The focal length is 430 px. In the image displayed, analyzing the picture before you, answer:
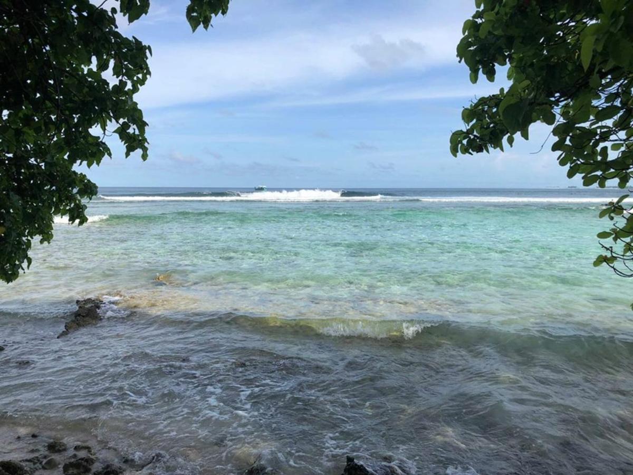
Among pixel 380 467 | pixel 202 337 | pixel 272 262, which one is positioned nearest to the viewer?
pixel 380 467

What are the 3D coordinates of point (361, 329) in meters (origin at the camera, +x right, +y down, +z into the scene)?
(0.78, 1.58, 7.41)

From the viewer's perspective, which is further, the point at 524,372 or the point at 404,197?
the point at 404,197

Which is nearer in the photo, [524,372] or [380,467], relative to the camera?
[380,467]

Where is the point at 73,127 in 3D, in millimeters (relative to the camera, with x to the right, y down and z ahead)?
(-1816, -817, 3203)

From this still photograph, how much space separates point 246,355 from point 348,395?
188 centimetres

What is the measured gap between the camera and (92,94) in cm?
312

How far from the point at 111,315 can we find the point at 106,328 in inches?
28.0

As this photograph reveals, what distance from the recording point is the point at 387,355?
6.33 meters

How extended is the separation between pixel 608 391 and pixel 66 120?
639 cm

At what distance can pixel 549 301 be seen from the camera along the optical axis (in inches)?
362

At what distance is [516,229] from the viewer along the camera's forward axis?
23281mm

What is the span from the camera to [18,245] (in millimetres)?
3912

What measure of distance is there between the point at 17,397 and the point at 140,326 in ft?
9.10

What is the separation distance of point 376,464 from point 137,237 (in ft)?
63.3

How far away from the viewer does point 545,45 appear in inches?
78.4

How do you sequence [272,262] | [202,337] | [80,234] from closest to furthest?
[202,337] → [272,262] → [80,234]

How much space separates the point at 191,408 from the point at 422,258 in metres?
10.9

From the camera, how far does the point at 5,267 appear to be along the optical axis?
3.98 meters

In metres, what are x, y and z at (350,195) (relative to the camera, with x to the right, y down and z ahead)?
(5.12, -6.39, 64.62)

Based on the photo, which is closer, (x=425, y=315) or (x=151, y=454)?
(x=151, y=454)

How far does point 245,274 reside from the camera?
12.1 m

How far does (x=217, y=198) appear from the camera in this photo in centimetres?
5781
